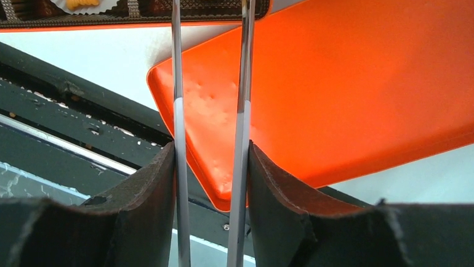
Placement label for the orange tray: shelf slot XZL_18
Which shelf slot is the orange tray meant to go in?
Shelf slot XZL_18
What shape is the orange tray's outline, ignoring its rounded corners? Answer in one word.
Rectangular
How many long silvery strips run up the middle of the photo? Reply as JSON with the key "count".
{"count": 2}
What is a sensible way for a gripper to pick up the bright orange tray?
Grip it by its raised rim and keep it level while lifting.
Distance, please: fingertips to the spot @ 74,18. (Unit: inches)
6.8 in
